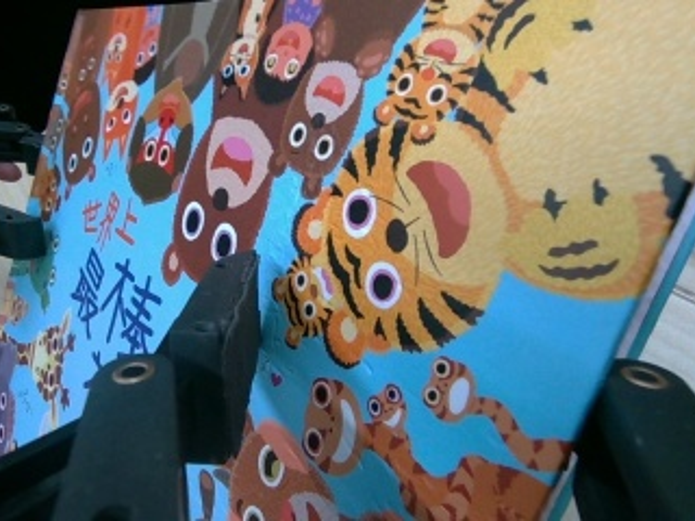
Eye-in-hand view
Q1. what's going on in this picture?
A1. black gripper parts are right up against a colorful picture book with cartoon animals on a blue background.

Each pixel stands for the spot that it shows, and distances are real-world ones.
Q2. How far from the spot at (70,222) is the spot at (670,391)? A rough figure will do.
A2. 209 millimetres

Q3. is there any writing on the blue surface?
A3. yes, some chinese characters

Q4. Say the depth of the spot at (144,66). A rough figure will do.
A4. Roughly 169 millimetres from the viewpoint.

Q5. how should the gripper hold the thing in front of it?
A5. grip it gently by the edge so the cover doesn't get bent or scratched.

